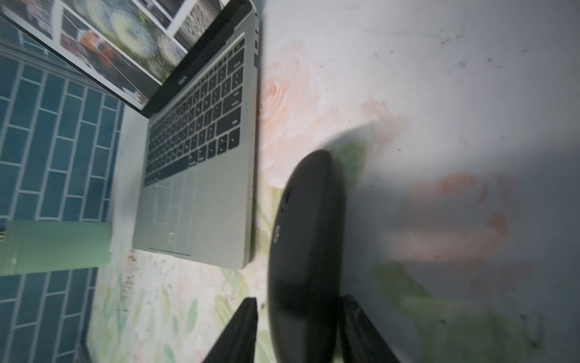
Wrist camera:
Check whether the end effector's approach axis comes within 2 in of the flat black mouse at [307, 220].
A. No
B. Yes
B. Yes

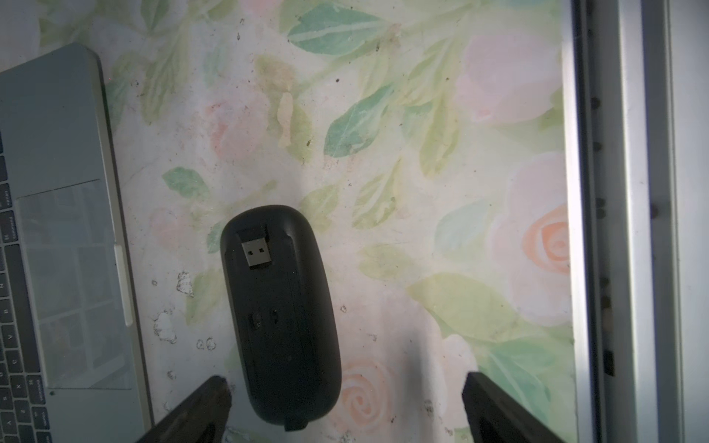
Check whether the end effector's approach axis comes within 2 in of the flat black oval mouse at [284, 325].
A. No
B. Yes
B. Yes

